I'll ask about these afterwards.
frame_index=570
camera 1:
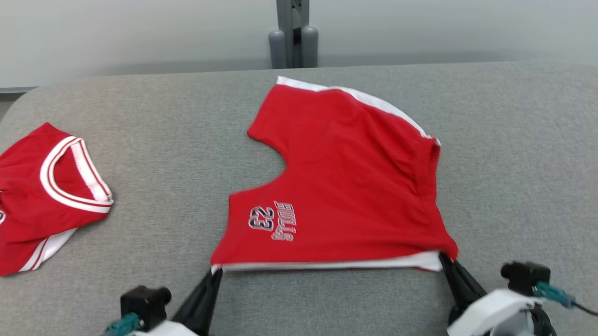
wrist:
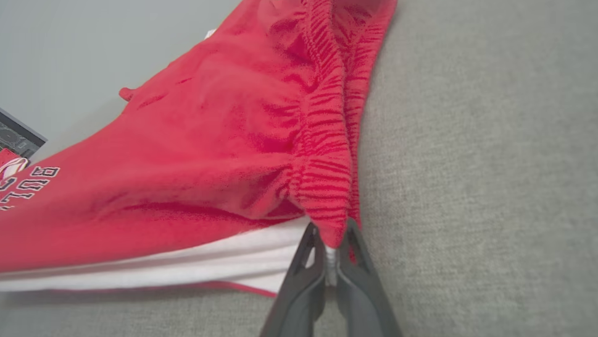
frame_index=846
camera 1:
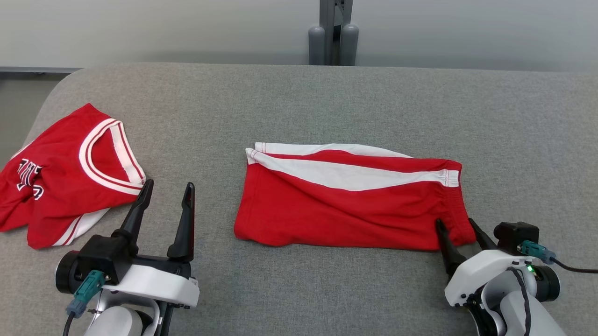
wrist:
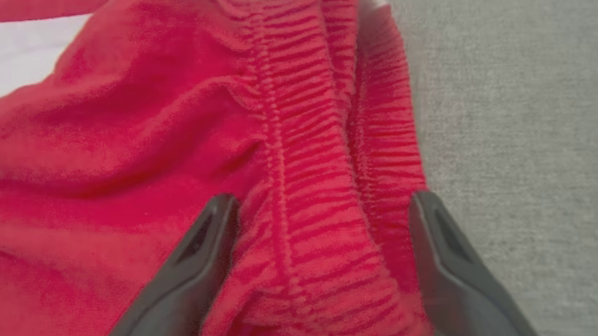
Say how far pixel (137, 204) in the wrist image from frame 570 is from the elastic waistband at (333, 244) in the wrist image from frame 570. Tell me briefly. Somewhere around 12.0cm.
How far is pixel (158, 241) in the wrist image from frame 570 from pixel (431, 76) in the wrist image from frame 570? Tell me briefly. 15.2cm
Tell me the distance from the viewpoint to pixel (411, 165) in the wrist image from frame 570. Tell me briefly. Around 11.4cm.
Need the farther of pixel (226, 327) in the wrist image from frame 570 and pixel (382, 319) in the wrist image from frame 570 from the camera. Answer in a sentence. It would be pixel (226, 327) in the wrist image from frame 570.
